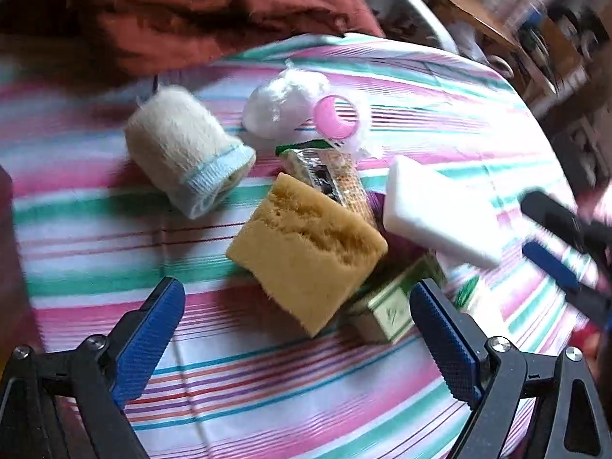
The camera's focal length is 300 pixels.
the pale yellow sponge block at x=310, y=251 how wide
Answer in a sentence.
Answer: The real width of the pale yellow sponge block at x=310, y=251 is roughly 6.6cm.
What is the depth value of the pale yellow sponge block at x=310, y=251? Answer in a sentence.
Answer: The pale yellow sponge block at x=310, y=251 has a depth from the camera of 14.4cm.
